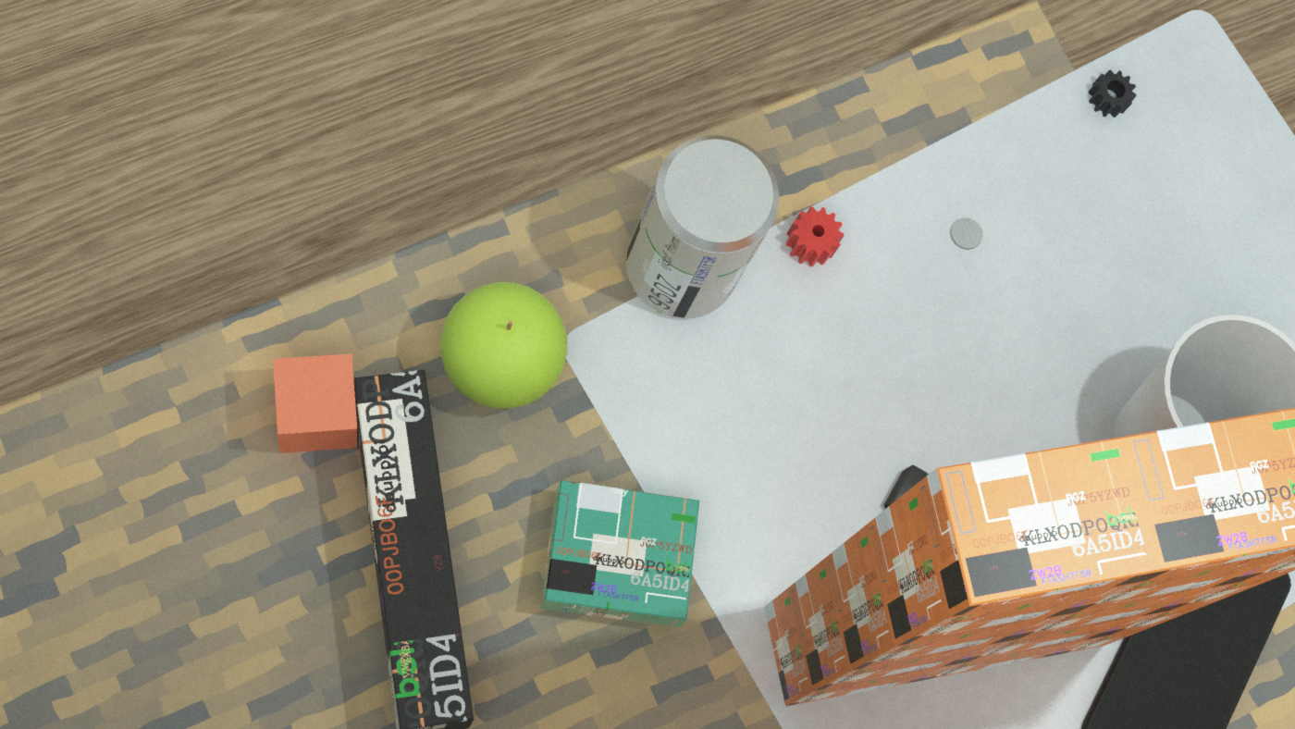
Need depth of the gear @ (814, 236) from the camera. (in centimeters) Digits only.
113.6
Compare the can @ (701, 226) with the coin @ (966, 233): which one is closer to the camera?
can
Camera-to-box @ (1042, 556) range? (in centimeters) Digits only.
76.7
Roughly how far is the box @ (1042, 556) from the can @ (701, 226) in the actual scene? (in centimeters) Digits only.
31.6
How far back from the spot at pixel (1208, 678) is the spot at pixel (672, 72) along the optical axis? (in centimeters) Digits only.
90.7
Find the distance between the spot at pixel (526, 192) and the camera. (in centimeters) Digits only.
195.3
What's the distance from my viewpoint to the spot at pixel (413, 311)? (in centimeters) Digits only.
110.8
